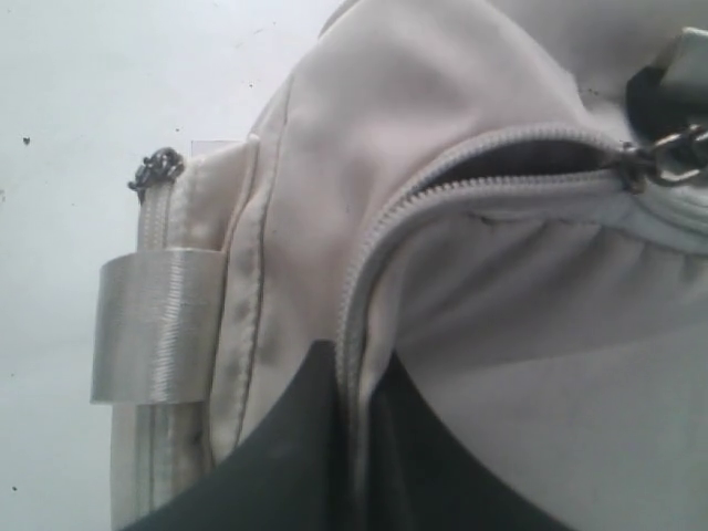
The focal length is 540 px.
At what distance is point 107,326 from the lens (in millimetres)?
138

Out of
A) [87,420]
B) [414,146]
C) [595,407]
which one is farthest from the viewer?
[87,420]

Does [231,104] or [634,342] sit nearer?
[634,342]

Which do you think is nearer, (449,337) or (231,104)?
(449,337)

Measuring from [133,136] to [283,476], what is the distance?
0.980 feet

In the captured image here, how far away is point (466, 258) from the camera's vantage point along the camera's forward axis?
14.2 centimetres

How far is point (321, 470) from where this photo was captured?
72 millimetres

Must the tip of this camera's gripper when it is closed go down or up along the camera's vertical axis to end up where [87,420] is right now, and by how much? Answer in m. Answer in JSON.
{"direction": "down", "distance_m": 0.057}

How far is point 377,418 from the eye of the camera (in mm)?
87

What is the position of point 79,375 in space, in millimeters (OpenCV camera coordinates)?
(-140, 68, 281)

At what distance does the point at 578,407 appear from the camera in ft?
0.555

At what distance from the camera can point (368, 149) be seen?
0.130 metres

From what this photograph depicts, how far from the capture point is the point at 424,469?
73 mm

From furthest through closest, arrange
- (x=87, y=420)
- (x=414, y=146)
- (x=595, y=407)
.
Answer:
(x=87, y=420) → (x=595, y=407) → (x=414, y=146)

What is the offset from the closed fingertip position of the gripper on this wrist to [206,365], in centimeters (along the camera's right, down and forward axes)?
(-3.5, -0.2, 1.2)

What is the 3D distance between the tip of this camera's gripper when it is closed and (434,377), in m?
0.042

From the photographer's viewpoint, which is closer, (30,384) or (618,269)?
(618,269)

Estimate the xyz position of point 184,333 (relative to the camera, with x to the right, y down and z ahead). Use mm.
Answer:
(-40, 22, 130)

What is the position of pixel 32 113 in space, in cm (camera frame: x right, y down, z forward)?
(-19.2, -7.8, 33.1)

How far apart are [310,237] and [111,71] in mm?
273

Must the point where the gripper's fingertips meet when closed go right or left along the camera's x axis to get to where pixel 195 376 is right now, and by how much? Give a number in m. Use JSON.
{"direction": "left", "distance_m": 0.037}

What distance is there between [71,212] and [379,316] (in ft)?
0.861

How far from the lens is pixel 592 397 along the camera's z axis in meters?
0.171

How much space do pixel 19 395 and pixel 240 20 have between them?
0.252m

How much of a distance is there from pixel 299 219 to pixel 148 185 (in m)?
0.041

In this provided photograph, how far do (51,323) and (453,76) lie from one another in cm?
25.5

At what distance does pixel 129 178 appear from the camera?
31.7cm
